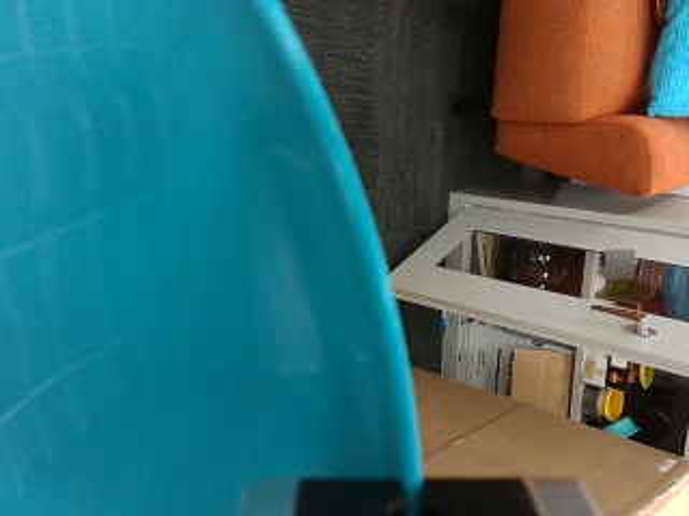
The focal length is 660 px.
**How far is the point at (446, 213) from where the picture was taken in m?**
1.91 m.

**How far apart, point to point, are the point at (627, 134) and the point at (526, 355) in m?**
0.68 m.

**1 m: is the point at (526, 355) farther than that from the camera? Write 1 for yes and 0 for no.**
1

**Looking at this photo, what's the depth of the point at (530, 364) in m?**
1.87 m.

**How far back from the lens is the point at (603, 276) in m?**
1.78 m.

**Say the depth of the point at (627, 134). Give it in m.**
1.51 m.

